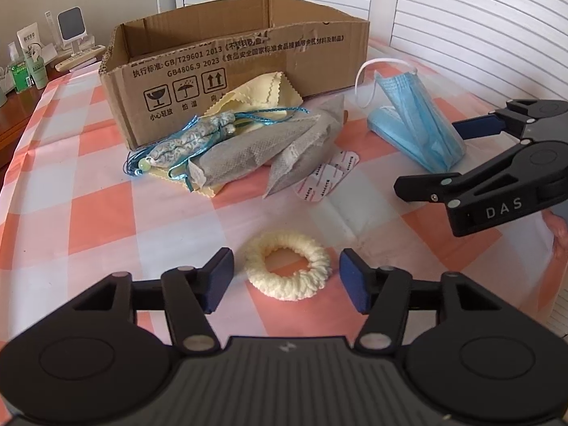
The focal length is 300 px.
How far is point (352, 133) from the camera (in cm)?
25.9
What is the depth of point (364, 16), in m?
0.524
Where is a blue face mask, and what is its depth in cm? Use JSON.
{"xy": [412, 124], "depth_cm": 20.2}
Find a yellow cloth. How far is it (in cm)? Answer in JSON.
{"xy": [269, 90], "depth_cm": 23.9}
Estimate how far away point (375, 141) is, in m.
0.252
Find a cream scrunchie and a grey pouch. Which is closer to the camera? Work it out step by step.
Cream scrunchie: at (302, 284), depth ≈ 14.3 cm
Grey pouch: at (309, 150), depth ≈ 18.0 cm
Comparison: 14.3 < 18.0
Answer: cream scrunchie
